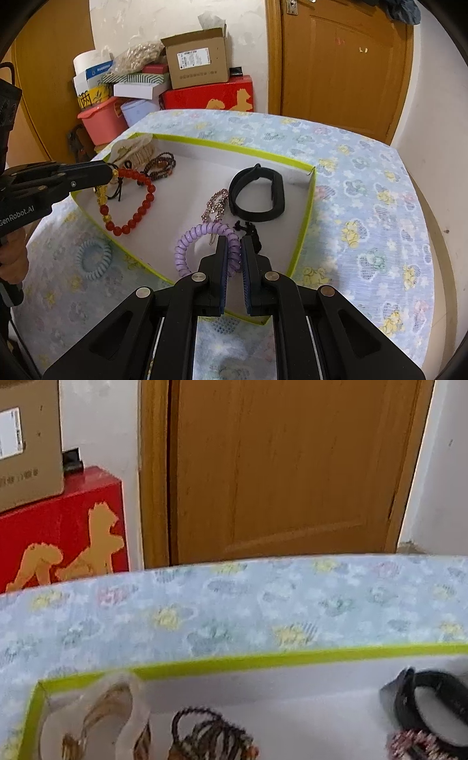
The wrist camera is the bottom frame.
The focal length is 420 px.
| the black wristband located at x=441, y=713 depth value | 8.8 inches |
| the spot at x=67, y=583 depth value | 14.0 inches |
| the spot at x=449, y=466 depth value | 50.6 inches |
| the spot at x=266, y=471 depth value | 40.8 inches |
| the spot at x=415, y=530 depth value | 58.1 inches |
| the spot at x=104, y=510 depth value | 28.6 inches |
